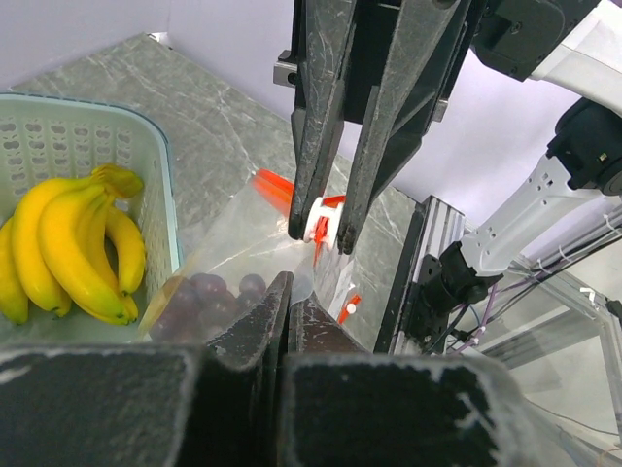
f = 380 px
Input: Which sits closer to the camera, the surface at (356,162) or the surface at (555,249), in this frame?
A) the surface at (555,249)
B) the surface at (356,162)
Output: B) the surface at (356,162)
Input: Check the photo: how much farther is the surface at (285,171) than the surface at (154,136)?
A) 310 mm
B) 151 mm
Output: A) 310 mm
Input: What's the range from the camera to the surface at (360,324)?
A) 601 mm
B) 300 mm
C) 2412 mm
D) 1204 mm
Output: A) 601 mm
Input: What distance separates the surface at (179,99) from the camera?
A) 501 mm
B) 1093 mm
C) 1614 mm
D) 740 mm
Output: D) 740 mm
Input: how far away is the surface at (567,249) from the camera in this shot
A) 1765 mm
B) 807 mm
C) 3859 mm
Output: B) 807 mm
